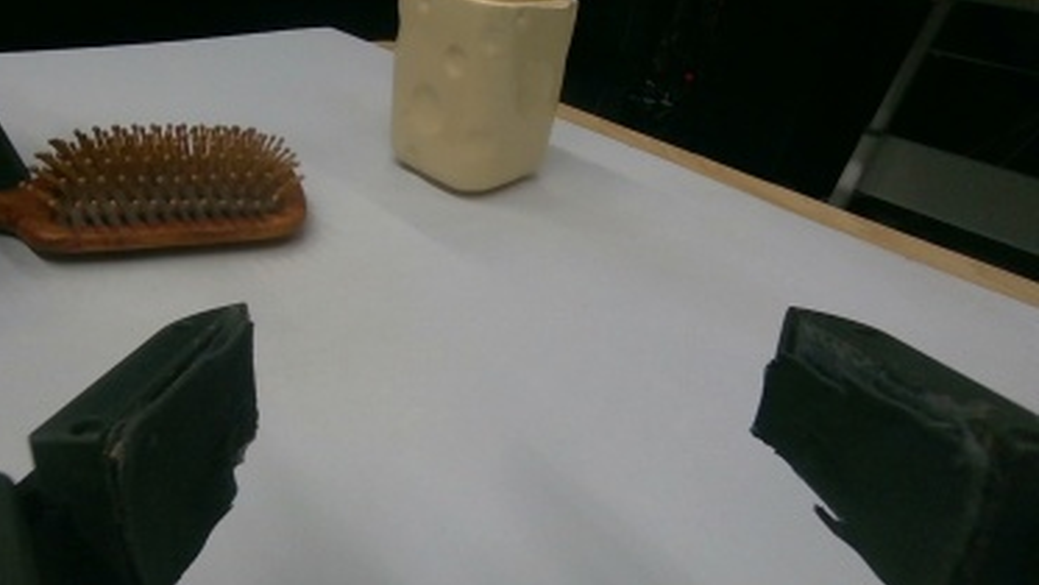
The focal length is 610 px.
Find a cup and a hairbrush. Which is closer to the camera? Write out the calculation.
Cup: at (486, 26), depth ≈ 30.8 cm
Hairbrush: at (160, 185), depth ≈ 28.0 cm
Compare the depths: 28.0 < 30.8
Closer: hairbrush
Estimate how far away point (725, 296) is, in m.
0.310
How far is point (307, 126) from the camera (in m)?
0.437
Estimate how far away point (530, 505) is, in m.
0.194
